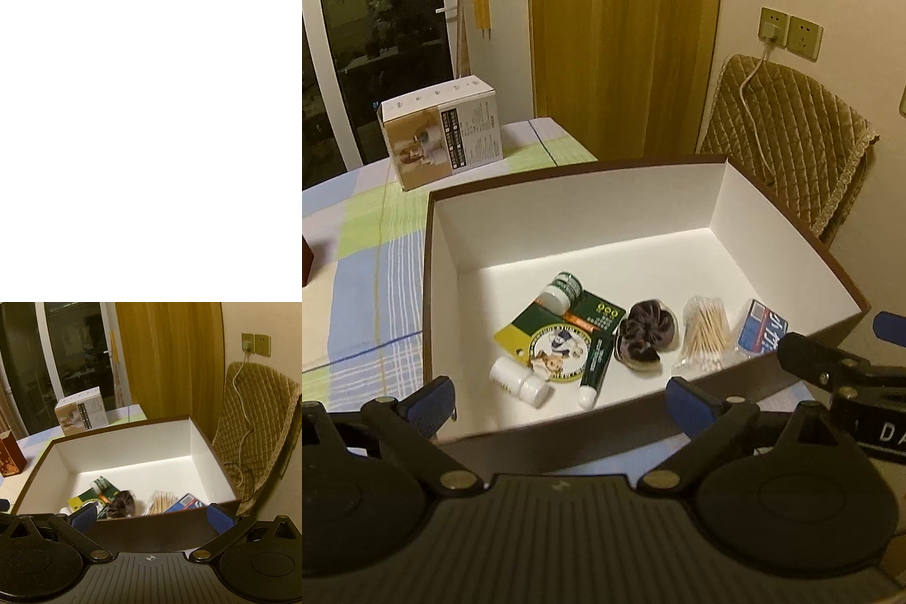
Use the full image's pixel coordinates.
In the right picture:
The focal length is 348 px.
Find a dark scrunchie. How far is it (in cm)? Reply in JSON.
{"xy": [645, 335], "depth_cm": 30.5}
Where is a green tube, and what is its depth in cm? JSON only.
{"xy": [595, 367], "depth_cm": 31.5}
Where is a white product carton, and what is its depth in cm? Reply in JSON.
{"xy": [443, 133], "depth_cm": 48.9}
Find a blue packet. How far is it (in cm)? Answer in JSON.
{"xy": [761, 333], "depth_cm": 29.2}
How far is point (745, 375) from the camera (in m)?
0.203
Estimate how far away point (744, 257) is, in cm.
38.7
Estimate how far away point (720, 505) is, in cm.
4.9
